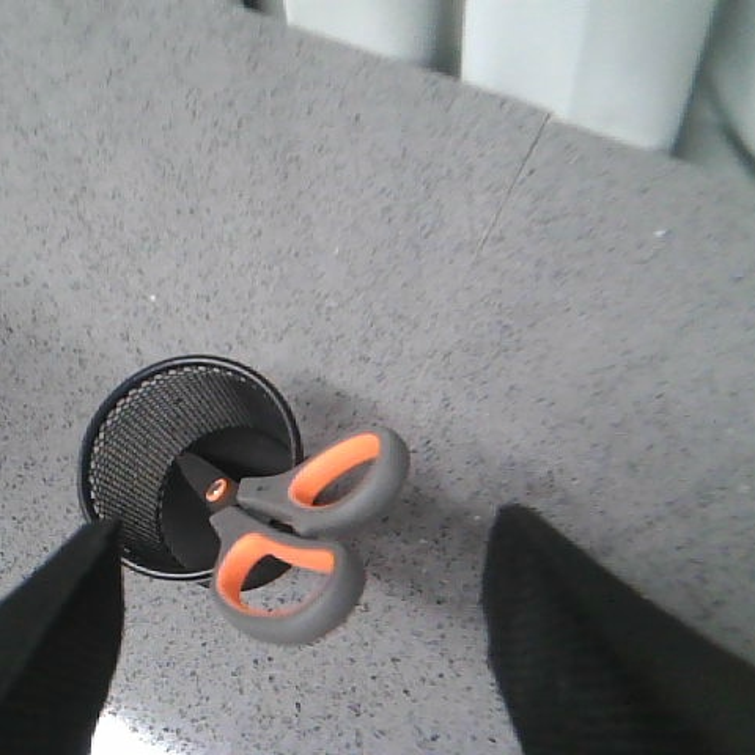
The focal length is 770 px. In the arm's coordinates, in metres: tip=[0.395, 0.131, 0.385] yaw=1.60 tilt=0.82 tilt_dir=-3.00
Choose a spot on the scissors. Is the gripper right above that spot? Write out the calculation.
Scissors: pixel (293, 535)
Going straight down, the gripper lands at: (384, 678)
Gap right in the image ≈ -0.021 m
Gap up in the image ≈ 0.037 m
Image right, in the arm's axes = (cos(yaw), sin(yaw)) = (cos(1.60), sin(1.60)) = (-0.029, 1.000)
Image up, in the arm's axes = (-sin(yaw), cos(yaw)) = (-1.000, -0.029)
Move = gap right × image right + gap up × image up = -0.021 × (-0.029, 1.000) + 0.037 × (-1.000, -0.029) = (-0.036, -0.022) m
Goal = tip + move = (0.395, 0.131) + (-0.036, -0.022) = (0.359, 0.109) m
Length of the move = √((-0.036)² + (-0.022)²) = 0.042 m
Lined up (within 0.02 m)? 0.042 ≥ 0.02, so no
